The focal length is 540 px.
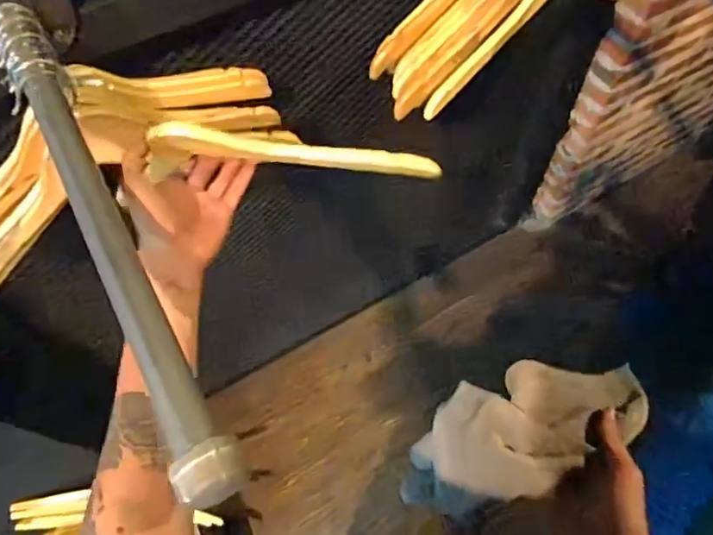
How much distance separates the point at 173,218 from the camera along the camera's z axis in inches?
18.55

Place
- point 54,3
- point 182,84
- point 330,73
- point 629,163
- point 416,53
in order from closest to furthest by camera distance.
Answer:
point 54,3
point 182,84
point 416,53
point 330,73
point 629,163

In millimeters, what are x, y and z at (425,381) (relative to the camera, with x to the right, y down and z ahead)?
(207, 343, 1615)

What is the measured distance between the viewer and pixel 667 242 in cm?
183.1

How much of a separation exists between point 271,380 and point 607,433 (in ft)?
3.673

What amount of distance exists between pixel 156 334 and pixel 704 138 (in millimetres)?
1839

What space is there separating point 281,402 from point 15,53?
1.160 metres

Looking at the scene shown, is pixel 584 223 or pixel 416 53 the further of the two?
pixel 584 223

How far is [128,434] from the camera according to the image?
39.7cm

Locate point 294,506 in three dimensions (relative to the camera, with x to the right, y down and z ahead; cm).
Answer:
(-16.5, 63.5, 144.2)

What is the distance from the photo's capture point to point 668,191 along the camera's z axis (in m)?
1.766

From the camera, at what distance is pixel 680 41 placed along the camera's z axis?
1.257 m

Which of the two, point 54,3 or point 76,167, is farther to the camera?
point 54,3

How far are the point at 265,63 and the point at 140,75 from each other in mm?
184

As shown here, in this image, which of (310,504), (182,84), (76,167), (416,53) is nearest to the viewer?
(76,167)

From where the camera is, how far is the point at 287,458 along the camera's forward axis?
1.479 m

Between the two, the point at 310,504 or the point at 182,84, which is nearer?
the point at 182,84

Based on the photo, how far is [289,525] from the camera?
1421 millimetres

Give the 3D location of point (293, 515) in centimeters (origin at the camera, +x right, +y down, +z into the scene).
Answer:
(-16.6, 65.6, 143.2)

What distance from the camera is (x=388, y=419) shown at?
1.572 meters

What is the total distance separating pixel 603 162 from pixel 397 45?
41.68 inches

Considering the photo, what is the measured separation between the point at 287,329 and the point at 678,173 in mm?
1351

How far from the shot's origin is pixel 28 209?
1.951 feet
